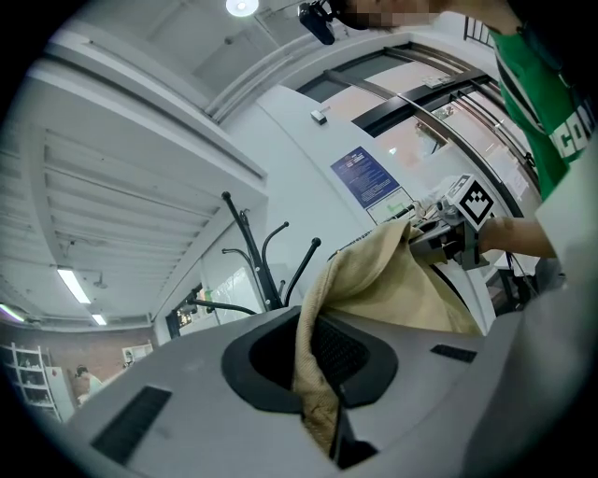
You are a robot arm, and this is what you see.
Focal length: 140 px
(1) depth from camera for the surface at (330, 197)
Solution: It's about 1.016 metres away.
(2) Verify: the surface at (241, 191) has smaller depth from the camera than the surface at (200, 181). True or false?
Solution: False.
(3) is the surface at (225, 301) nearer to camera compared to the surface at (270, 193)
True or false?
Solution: True.
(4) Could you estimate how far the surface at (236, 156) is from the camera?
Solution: It's 1.063 metres away.
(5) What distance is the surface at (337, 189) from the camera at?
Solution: Approximately 0.993 metres.
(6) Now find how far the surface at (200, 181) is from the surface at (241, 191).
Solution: Around 0.342 metres, point to point.
